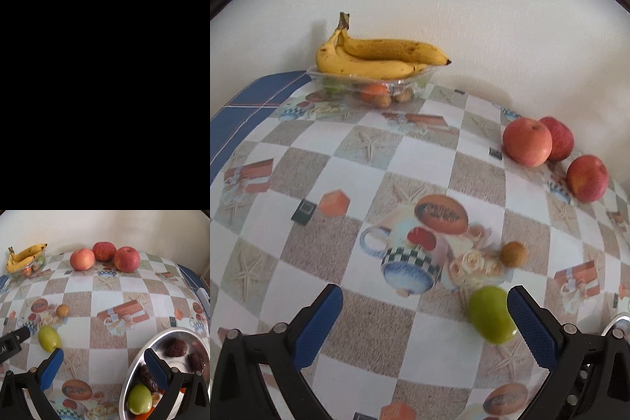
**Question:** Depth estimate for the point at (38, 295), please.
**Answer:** 213mm

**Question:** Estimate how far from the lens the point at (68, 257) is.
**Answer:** 312mm

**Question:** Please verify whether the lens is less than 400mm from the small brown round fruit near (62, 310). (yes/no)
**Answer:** Yes

